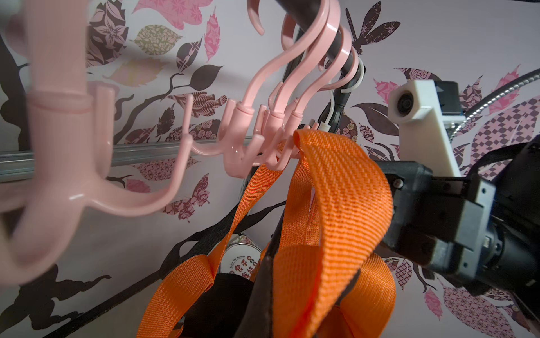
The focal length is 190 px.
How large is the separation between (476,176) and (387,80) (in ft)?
1.666

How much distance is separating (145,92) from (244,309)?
0.428m

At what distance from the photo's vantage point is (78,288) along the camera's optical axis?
0.455 metres

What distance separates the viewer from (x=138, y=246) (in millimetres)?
547

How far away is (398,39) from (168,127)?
0.642 metres

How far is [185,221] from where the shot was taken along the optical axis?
664 mm

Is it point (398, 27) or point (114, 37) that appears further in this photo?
point (398, 27)

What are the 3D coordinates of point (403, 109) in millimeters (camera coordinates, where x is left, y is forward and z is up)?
(-127, 182, 48)

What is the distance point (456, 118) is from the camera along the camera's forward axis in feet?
0.525

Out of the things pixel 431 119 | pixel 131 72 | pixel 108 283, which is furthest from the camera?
pixel 108 283

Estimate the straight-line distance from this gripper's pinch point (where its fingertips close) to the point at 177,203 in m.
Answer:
0.592

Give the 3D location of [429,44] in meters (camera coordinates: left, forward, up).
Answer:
(-0.404, 0.482, 0.283)

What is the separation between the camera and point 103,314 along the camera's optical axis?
1.569 feet

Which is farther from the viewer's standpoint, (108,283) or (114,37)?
(108,283)

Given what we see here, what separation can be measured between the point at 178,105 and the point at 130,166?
16.8 centimetres

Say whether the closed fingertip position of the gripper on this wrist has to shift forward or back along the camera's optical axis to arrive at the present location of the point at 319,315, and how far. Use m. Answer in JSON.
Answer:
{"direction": "back", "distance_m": 0.037}

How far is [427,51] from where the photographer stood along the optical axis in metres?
0.486

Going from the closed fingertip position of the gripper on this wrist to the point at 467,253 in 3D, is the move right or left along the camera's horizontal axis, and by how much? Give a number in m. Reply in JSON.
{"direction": "right", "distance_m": 0.123}

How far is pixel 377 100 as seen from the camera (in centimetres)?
56.5

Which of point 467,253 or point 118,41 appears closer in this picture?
point 467,253

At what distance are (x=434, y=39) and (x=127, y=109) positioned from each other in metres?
0.726

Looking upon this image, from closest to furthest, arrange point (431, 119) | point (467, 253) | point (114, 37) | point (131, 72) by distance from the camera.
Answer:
point (467, 253) < point (431, 119) < point (114, 37) < point (131, 72)

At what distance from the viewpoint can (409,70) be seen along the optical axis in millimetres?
512

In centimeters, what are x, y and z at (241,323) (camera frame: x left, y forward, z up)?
(1.0, 6.0, -4.8)

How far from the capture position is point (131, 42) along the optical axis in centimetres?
31.3

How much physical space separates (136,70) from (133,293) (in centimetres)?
57.1

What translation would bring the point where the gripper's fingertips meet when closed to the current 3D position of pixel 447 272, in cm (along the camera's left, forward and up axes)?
(-11.3, 2.6, -1.6)
